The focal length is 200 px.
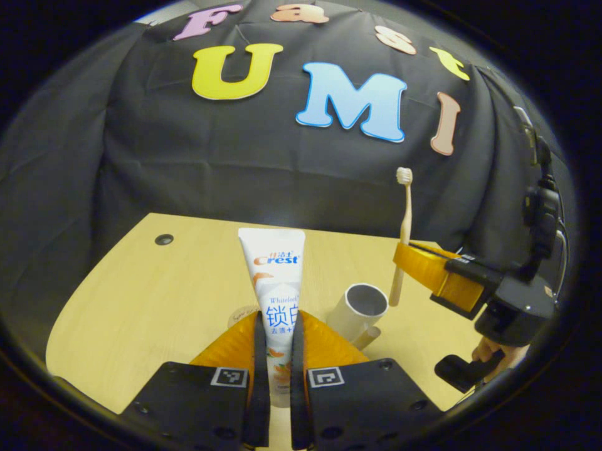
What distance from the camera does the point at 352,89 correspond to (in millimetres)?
581

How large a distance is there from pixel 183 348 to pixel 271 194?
2.200 ft

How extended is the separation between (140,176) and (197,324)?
0.790 meters

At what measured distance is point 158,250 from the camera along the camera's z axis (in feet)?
1.570

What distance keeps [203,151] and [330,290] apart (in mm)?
713

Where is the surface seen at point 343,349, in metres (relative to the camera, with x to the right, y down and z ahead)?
(0.025, 0.075, 0.087)

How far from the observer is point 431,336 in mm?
443

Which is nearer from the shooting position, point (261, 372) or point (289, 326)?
point (261, 372)

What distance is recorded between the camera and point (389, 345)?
0.392 meters

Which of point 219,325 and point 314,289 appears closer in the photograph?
point 219,325

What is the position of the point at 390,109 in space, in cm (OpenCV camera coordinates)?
(37.3, -52.4, 62.1)

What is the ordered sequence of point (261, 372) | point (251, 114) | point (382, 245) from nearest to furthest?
1. point (261, 372)
2. point (251, 114)
3. point (382, 245)

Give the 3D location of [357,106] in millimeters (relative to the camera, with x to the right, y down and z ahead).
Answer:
(231, -515, 619)

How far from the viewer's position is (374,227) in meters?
0.905

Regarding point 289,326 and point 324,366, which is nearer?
point 324,366

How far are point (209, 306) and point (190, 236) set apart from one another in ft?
0.994

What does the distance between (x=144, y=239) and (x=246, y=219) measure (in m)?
0.430

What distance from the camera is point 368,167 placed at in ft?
2.484

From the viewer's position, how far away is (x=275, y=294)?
0.357 ft

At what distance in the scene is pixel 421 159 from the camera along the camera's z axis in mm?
712

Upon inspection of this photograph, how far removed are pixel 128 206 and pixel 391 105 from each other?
4.310 ft

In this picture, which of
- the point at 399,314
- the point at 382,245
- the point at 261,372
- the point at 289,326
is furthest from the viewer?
the point at 382,245

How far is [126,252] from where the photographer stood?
0.426m
